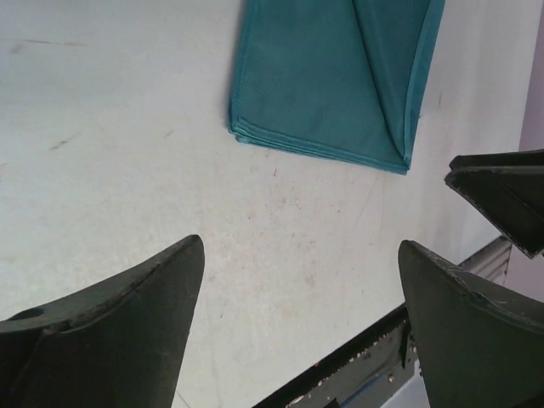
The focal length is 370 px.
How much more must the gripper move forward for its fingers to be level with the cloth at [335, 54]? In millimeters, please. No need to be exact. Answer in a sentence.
Along the tool axis, the cloth at [335, 54] sits beyond the tool tip by 218 mm.
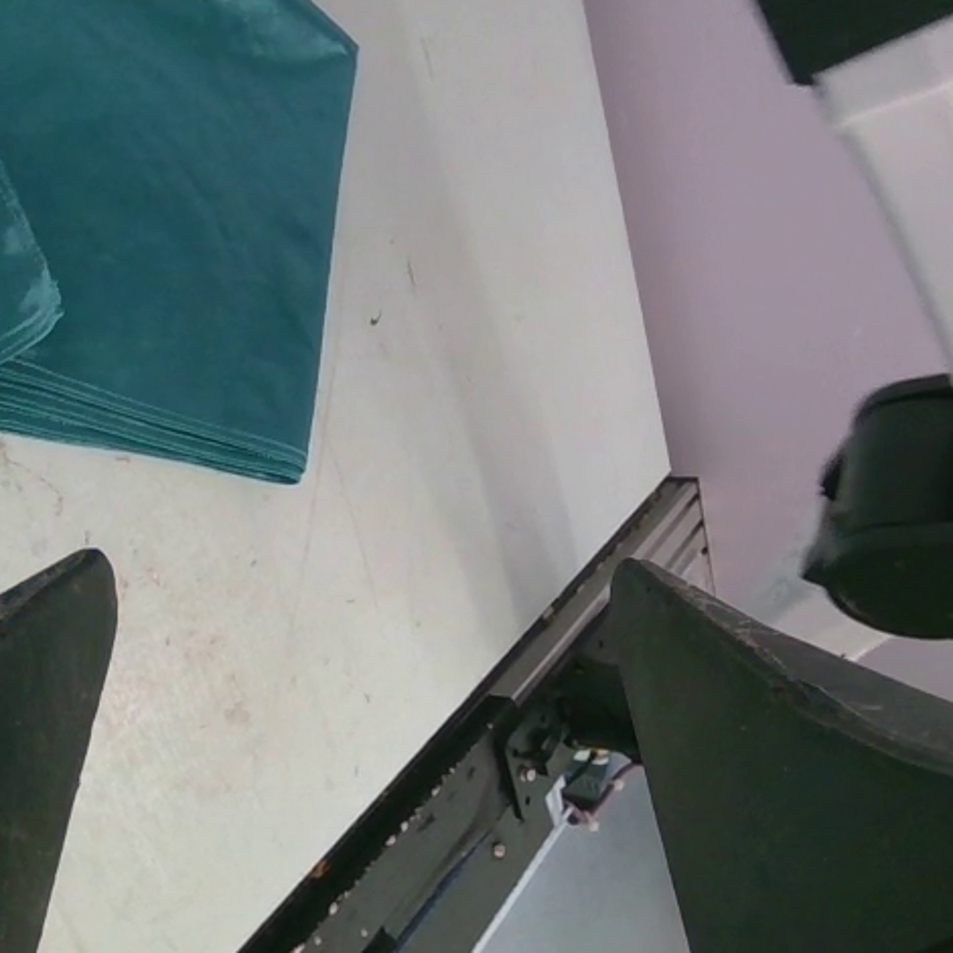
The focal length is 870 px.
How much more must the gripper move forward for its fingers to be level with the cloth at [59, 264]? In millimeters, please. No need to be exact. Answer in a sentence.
Along the tool axis, the cloth at [59, 264] sits beyond the tool tip by 209 mm.
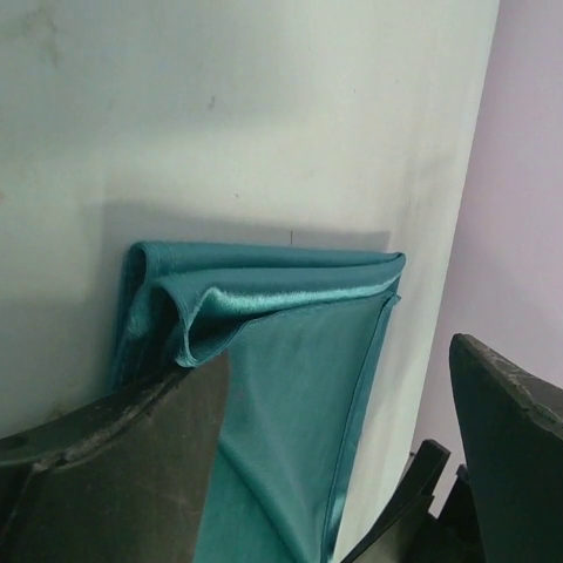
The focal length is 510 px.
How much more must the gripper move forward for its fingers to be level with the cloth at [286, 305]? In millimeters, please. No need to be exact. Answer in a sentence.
Along the tool axis, the cloth at [286, 305] sits beyond the tool tip by 22 mm.
